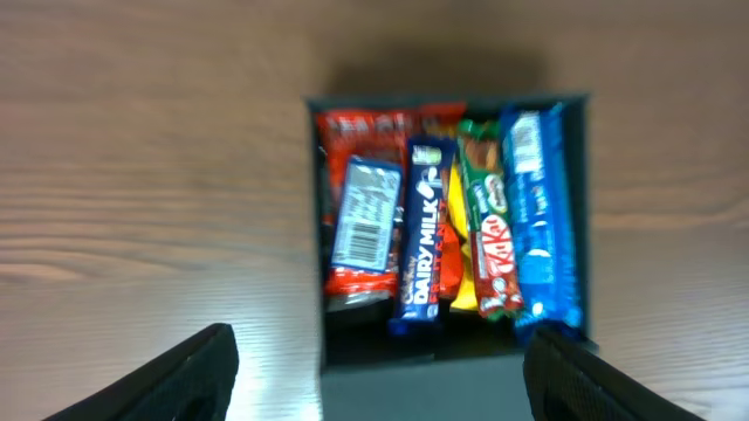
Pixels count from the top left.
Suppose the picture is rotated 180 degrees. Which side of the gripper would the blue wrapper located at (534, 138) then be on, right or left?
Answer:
left
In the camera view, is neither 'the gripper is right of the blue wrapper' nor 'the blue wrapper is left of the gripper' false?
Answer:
no
